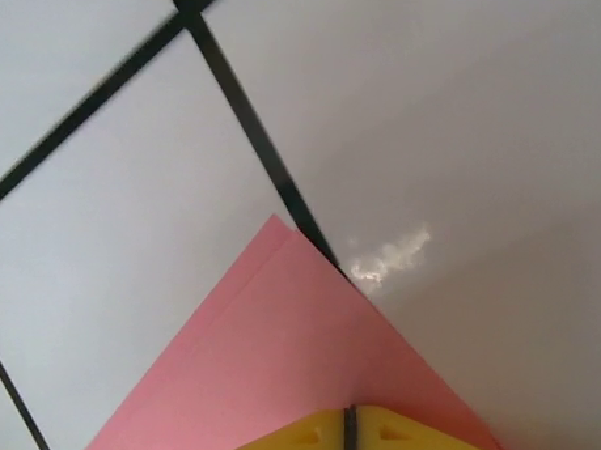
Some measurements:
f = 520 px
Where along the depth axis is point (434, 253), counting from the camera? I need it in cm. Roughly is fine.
8 centimetres

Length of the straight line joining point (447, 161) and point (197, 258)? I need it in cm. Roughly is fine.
5 centimetres

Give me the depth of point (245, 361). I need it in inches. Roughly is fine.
4 inches

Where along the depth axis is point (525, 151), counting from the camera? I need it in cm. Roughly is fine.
7 centimetres

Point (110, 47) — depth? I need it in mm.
103 millimetres

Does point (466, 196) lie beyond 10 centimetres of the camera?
nope

